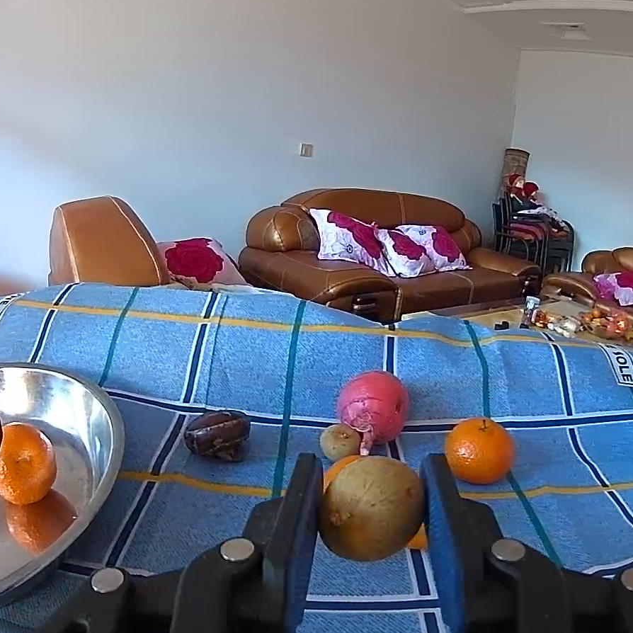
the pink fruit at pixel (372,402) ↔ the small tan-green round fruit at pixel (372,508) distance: 18.7 centimeters
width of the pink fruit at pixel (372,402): 4.6 centimeters
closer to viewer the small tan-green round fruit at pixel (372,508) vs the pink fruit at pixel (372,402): the small tan-green round fruit
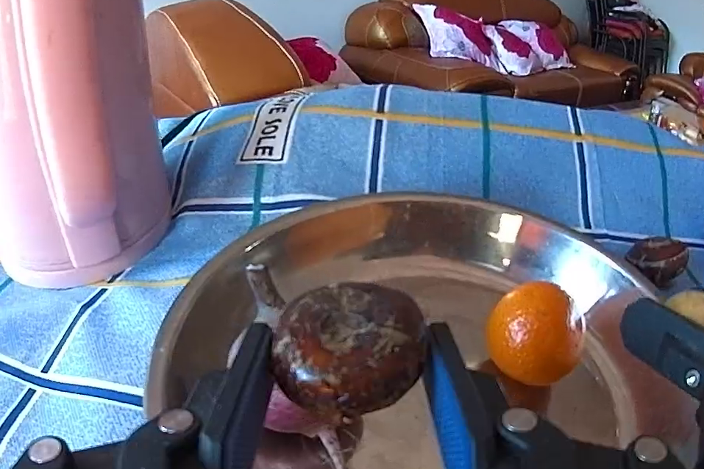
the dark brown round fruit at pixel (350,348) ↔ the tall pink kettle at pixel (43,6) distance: 15.4 centimeters
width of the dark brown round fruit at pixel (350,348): 3.8 centimeters
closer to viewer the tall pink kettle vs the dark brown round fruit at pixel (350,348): the dark brown round fruit
